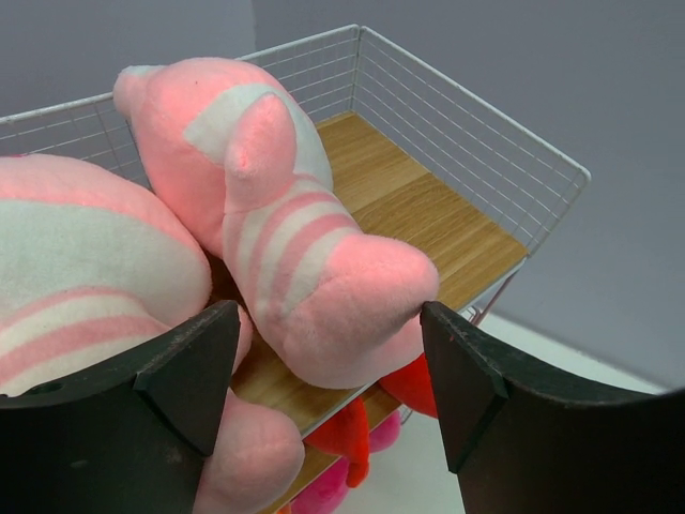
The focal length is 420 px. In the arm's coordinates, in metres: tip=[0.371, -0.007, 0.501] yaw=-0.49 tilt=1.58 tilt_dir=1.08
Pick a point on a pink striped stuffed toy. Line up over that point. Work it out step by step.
Pink striped stuffed toy: at (233, 155)
Where the gripper would land: (329, 308)
Error right in the picture: about -0.039 m
Error up in the picture: about 0.041 m
Picture right, in the arm's axes = (cos(yaw), sin(yaw)) = (cos(-0.49), sin(-0.49)) = (0.882, -0.471)
Picture up, in the arm's axes = (-sin(yaw), cos(yaw)) = (0.471, 0.882)
Move = error right * picture right + error up * picture up = -0.039 * (0.882, -0.471) + 0.041 * (0.471, 0.882) = (-0.015, 0.055) m
New position = tip + move = (0.371, -0.007) + (-0.015, 0.055) = (0.356, 0.048) m
Length of the move = sqrt((-0.015)^2 + 0.055^2) = 0.057 m
Lined up already (within 0.02 m)? 0.057 >= 0.02, so no
